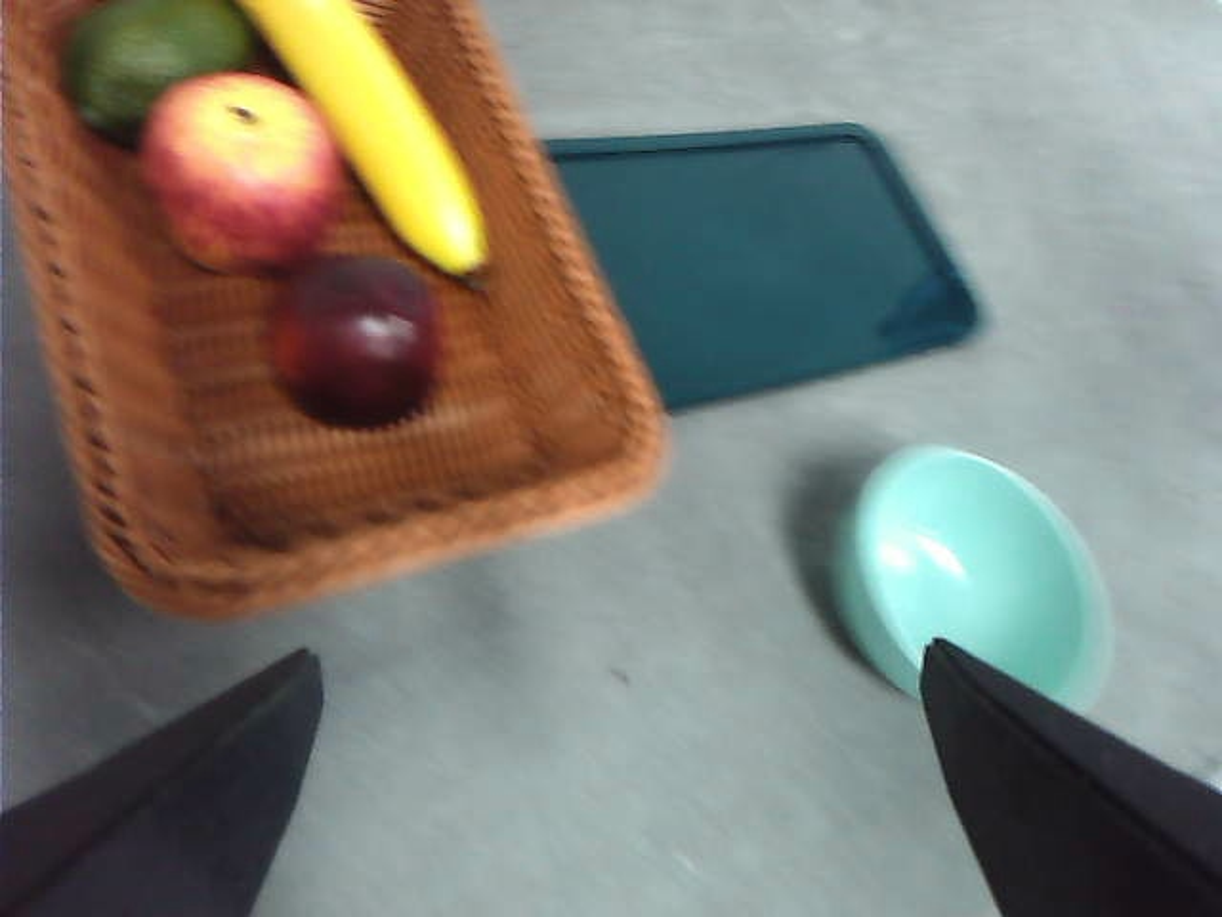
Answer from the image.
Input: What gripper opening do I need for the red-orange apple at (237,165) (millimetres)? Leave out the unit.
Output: 66
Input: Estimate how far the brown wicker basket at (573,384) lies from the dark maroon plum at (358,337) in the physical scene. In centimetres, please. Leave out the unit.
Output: 9.2
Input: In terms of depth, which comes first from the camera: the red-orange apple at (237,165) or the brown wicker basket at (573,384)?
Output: red-orange apple
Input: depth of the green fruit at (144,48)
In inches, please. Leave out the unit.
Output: 13.1
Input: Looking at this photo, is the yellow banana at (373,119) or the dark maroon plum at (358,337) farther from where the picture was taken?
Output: yellow banana
